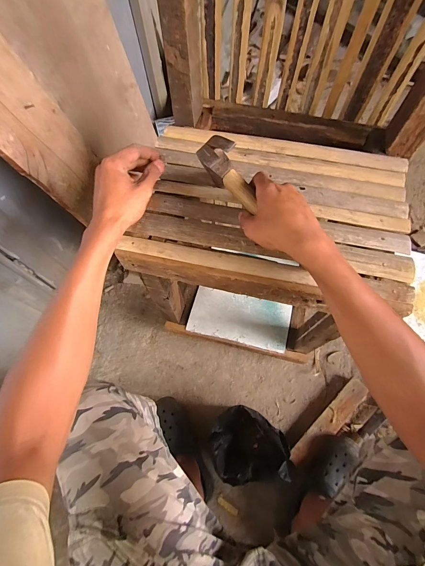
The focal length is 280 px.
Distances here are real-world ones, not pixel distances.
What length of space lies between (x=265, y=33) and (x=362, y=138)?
9.17 inches

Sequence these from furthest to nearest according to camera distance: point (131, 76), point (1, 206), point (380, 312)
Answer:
point (131, 76)
point (1, 206)
point (380, 312)

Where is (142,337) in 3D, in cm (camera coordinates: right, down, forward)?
(-22.9, 17.9, 90.3)

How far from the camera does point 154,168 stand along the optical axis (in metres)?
0.39

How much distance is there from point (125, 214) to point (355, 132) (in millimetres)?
429

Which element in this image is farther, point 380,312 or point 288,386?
point 288,386

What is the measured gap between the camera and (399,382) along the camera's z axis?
26.3 centimetres

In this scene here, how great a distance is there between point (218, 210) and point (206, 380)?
1.936 feet

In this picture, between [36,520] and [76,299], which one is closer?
[36,520]

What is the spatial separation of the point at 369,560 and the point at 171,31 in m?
0.78

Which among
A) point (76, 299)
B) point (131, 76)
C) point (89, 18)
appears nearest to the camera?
point (76, 299)

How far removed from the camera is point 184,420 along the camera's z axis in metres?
0.74

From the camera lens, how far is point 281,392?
81.7cm

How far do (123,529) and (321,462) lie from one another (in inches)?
20.26

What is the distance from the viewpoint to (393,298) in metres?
0.35

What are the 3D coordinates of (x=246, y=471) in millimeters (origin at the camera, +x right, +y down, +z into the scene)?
(84, 467, 687)

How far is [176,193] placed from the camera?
1.423 ft

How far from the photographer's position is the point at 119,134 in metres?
0.87

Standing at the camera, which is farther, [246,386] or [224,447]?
[246,386]

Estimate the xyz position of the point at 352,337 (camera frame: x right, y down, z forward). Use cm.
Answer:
(14.6, 5.7, 29.0)

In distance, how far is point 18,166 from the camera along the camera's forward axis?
0.49 metres

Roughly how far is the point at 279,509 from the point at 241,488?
10.5cm

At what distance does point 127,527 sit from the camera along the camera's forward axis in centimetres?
36.0
